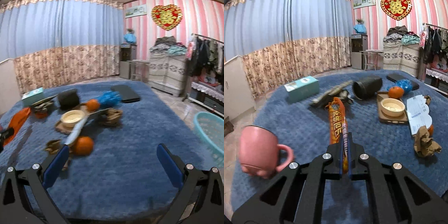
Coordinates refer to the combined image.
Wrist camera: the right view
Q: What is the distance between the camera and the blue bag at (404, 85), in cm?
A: 28.9 cm from the camera.
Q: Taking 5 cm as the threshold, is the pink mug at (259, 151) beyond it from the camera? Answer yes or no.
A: yes
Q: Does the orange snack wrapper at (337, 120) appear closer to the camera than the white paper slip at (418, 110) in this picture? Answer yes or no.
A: yes
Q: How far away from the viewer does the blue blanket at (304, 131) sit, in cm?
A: Roughly 22.1 cm.
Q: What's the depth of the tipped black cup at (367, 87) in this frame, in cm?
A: 27.4 cm or so.
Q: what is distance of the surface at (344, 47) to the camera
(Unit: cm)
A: Its depth is about 263.6 cm.
